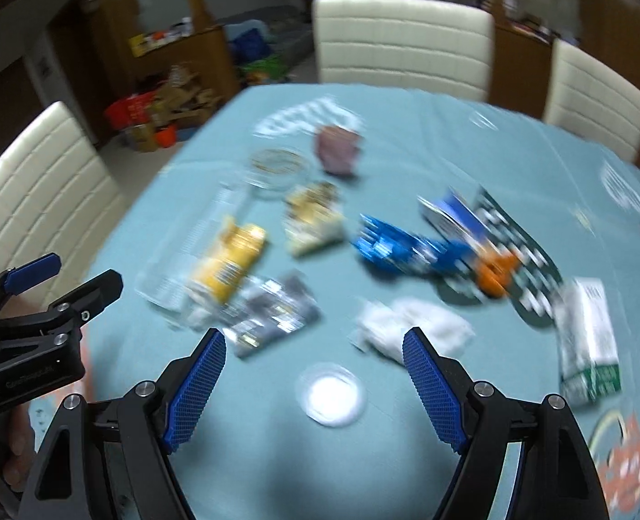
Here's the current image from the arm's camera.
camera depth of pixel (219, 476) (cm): 15
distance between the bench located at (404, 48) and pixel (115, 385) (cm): 74
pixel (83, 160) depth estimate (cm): 45
